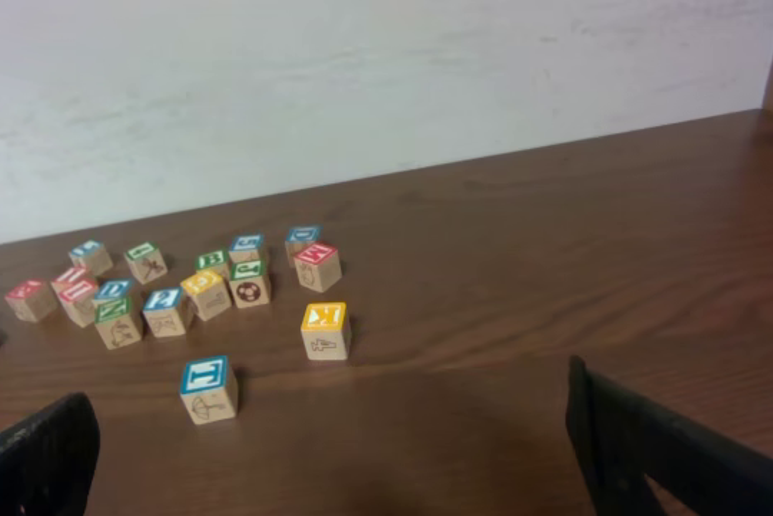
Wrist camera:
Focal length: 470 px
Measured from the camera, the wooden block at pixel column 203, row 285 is forty-one centimetres away.
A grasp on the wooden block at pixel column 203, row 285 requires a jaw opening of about three centimetres.
